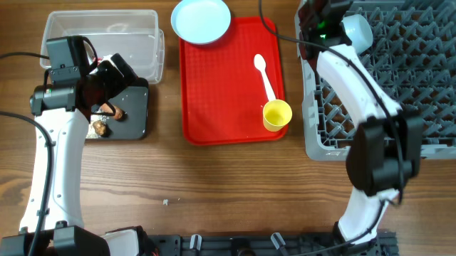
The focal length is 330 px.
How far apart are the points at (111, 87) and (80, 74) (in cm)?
12.2
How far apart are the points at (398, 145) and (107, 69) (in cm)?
55.6
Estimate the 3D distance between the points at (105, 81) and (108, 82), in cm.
1.0
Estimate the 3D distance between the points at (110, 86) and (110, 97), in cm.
2.7
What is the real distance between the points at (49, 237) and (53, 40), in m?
0.308
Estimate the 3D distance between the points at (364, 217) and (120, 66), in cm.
56.5
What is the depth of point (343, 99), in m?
0.562
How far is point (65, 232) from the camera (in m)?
0.388
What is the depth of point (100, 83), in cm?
62.1
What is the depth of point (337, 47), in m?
0.598
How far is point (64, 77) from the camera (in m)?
0.543
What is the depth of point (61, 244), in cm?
38.4
